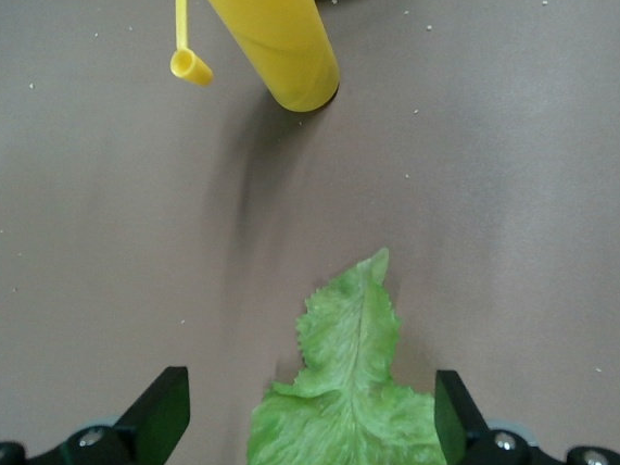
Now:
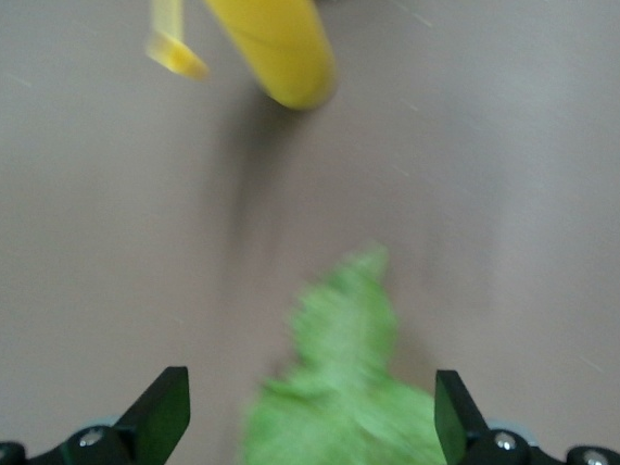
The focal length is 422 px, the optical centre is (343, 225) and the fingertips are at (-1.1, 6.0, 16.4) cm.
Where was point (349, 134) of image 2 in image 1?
[352, 137]
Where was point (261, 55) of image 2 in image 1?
[265, 60]
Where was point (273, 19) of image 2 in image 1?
[279, 27]
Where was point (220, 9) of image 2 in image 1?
[226, 16]
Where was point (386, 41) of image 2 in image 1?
[388, 45]
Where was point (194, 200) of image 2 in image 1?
[200, 202]
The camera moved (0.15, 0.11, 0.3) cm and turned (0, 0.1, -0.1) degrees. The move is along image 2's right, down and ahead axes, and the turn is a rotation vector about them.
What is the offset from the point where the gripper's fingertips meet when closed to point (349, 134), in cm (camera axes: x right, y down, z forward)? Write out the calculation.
In image 1: (352, 137)
Lens distortion: small
Corrected for the turn = (352, 137) rotated by (0, -0.1, 0.1) degrees = (351, 137)
Disparity in y = 137 − 134 = 3 px, too small to triangulate
Estimated depth ≈ 26.5 cm
Right of the camera = (x − centre x) × depth / focal length = (349 − 343) × 26.5 / 422 = 0.4 cm
Down from the camera = (y − centre y) × depth / focal length = (134 − 225) × 26.5 / 422 = -5.7 cm
From the fingertips = (right, down, depth) − fingertips = (0.4, -5.7, 26.5) − (-1.1, 6.0, 16.4) = (1.5, -11.7, 10.1) cm
Between the fingers? no
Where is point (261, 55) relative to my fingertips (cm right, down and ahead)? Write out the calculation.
In image 1: (265, 60)
Lens distortion: small
Corrected for the turn = (265, 60) rotated by (0, -0.1, 0.1) degrees = (265, 60)
Disparity in y = 60 − 55 = 5 px, too small to triangulate
Estimated depth ≈ 21.4 cm
Right of the camera = (x − centre x) × depth / focal length = (261 − 343) × 21.4 / 422 = -4.2 cm
Down from the camera = (y − centre y) × depth / focal length = (55 − 225) × 21.4 / 422 = -8.6 cm
From the fingertips = (right, down, depth) − fingertips = (-4.2, -8.6, 21.4) − (-1.1, 6.0, 16.4) = (-3.1, -14.6, 5.0) cm
Between the fingers? no
